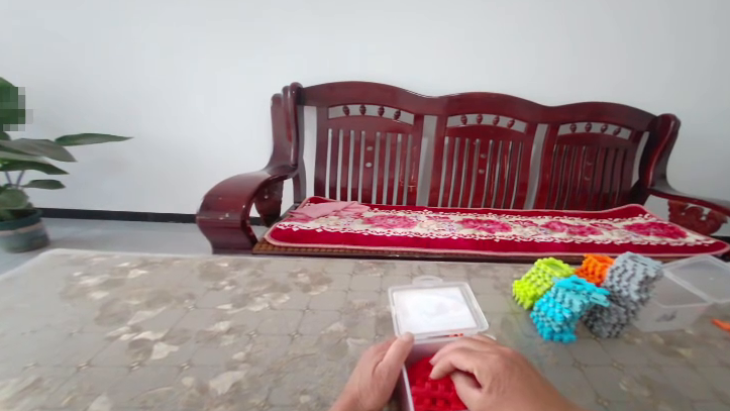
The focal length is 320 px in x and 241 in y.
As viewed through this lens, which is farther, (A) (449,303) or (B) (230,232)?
(B) (230,232)

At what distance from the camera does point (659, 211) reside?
1198 mm

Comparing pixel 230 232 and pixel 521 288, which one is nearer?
pixel 521 288

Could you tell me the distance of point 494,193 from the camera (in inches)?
53.33

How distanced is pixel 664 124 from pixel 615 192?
432 millimetres

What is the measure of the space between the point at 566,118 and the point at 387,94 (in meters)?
0.781

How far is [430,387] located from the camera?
31.3 centimetres

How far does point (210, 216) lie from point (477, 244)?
76.5 cm

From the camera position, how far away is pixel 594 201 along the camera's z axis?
134.0 centimetres

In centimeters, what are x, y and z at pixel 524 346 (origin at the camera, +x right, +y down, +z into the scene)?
(23.4, 27.7, 43.1)

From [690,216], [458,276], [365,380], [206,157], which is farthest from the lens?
[206,157]

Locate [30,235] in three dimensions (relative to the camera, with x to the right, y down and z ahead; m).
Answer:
(-1.513, 0.188, 1.789)

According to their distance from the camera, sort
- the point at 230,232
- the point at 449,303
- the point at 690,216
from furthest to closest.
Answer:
the point at 690,216 > the point at 230,232 > the point at 449,303

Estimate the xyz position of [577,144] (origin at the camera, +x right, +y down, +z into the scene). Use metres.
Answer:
(0.956, -0.369, 1.287)

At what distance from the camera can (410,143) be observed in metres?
1.362

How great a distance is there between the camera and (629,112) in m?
1.228

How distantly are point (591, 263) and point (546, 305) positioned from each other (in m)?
0.134

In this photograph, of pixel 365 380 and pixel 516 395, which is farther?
pixel 365 380

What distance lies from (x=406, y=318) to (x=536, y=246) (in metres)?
0.731

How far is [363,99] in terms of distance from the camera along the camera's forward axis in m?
1.298

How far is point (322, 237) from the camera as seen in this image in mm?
1022

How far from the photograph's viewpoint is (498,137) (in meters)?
1.308

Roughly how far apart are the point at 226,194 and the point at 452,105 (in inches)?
37.62
